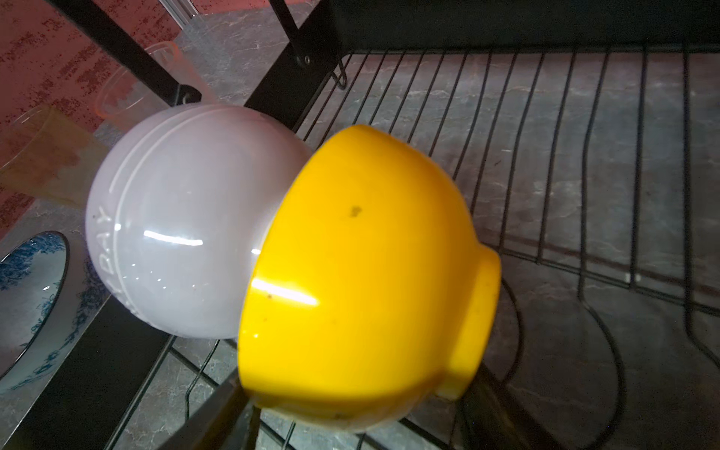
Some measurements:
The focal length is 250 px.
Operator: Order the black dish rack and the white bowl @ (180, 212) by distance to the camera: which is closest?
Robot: white bowl
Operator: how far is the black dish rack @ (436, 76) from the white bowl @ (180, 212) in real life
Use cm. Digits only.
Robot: 21.2
